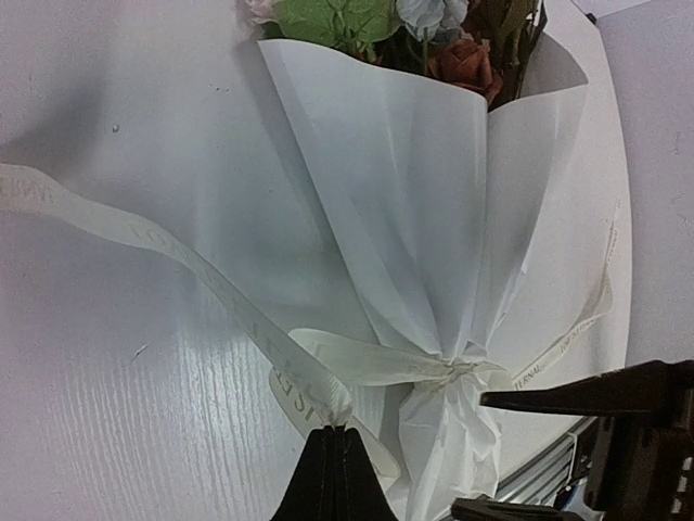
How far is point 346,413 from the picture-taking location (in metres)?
0.09

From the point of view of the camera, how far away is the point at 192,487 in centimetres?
17.9

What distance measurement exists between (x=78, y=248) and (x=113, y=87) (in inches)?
3.42

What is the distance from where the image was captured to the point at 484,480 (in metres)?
0.24

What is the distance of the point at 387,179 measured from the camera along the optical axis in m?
0.20

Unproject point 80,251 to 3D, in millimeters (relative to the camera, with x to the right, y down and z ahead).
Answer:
(-129, -1, 155)

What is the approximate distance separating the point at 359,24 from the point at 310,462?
207mm

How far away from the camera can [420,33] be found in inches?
7.69

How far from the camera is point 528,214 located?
18.1 cm

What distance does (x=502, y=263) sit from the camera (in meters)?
0.20

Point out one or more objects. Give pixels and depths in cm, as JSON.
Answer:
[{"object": "ribbon", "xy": [184, 255], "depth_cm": 18.2}, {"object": "flowers", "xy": [434, 33], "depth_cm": 19.4}, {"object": "tabletop", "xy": [98, 411], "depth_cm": 15.6}, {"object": "paper", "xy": [412, 217], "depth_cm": 20.4}]

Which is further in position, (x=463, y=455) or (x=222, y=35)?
(x=463, y=455)

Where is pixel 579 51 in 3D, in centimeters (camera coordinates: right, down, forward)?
(39.5, -33.0, 45.1)

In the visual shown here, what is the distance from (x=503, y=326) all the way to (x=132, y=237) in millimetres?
306

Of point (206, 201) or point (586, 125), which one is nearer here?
point (206, 201)

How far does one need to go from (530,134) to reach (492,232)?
6.0 cm

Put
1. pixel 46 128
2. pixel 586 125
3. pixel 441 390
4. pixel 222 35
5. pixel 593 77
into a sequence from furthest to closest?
pixel 593 77 > pixel 586 125 > pixel 441 390 > pixel 222 35 > pixel 46 128

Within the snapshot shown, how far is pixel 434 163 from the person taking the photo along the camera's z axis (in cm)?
19.1
